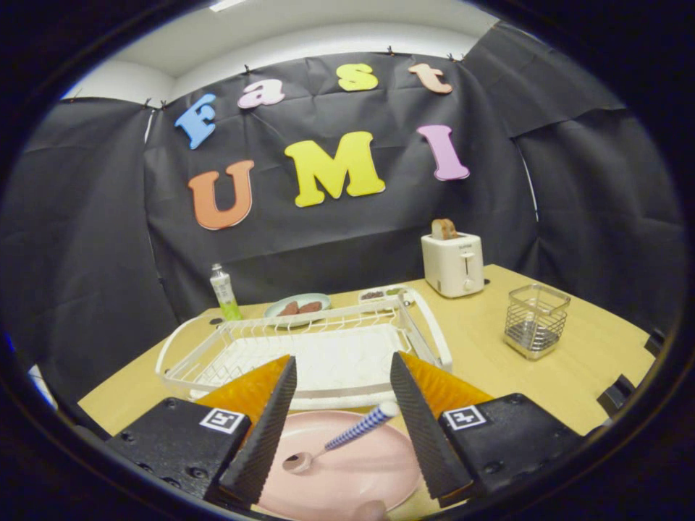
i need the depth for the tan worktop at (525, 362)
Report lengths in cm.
roughly 24.3 centimetres
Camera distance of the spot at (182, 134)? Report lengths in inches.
roughly 28.1 inches
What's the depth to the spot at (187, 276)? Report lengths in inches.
roughly 33.9 inches
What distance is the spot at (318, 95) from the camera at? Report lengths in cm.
roughly 76.3 centimetres
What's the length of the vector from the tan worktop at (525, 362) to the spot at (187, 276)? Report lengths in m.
roughly 1.171 metres
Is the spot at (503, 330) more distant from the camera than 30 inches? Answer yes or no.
no
